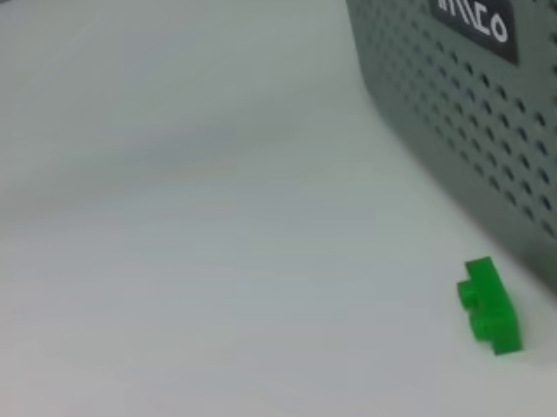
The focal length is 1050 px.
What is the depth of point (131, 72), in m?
0.57
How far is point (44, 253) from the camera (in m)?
0.45
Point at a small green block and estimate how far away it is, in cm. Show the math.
Pixel: (493, 320)
Opposite edges: (470, 261), (505, 353)
Size in the image = √((505 − 470)² + (353 − 261)²) = 98 px
Real size ≈ 3.3 cm
Depth = focal length × real size / size in the image = 1050 × 3.3 / 98 = 35.4 cm
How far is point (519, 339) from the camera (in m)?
0.34
